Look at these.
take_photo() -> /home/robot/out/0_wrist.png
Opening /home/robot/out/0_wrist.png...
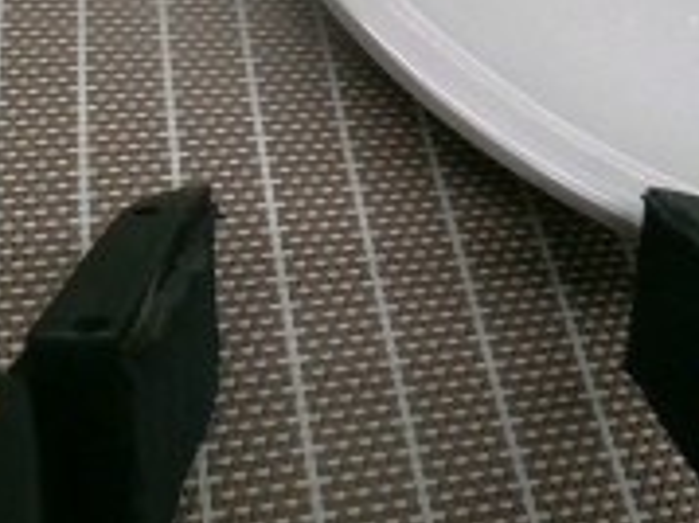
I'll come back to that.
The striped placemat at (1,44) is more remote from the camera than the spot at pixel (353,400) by 20 millimetres.
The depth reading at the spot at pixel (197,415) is 86 millimetres.
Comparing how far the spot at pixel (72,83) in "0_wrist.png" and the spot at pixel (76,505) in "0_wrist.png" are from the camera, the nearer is the spot at pixel (76,505) in "0_wrist.png".
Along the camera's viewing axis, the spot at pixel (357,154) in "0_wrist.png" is 128 millimetres out.
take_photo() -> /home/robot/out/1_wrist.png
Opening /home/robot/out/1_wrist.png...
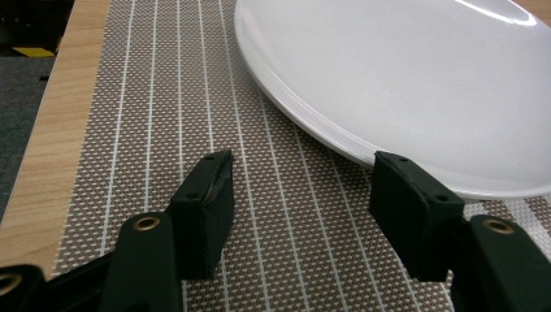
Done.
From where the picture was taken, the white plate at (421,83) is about 157 millimetres away.
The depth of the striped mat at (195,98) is 135 millimetres.
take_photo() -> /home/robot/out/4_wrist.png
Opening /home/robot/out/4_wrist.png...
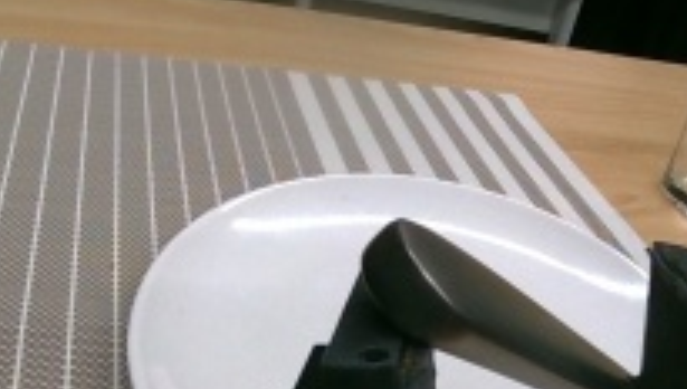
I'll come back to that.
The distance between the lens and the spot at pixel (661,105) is 528 millimetres.
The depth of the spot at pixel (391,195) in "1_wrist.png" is 80 millimetres.
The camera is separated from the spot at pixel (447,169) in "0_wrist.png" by 129 millimetres.
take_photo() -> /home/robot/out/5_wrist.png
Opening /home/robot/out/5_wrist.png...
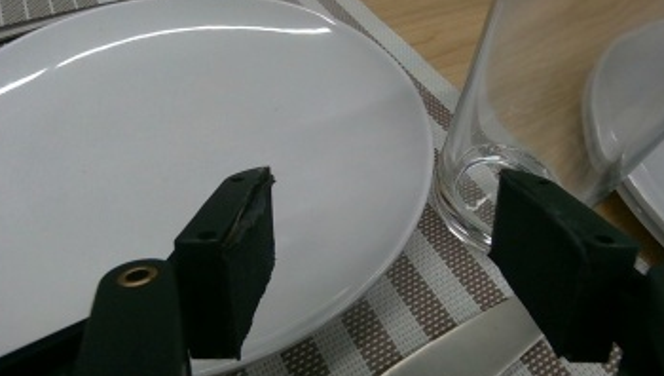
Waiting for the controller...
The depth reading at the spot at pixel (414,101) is 183 millimetres.
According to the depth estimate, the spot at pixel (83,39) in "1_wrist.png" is 147 millimetres from the camera.
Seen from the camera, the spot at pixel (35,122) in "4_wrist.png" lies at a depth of 345 millimetres.
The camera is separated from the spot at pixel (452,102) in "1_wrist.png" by 153 millimetres.
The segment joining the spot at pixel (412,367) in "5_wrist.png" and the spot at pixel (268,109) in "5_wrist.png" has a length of 126 millimetres.
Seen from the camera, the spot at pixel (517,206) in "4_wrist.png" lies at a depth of 317 millimetres.
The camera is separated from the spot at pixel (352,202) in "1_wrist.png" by 116 millimetres.
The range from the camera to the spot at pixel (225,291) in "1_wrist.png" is 93 millimetres.
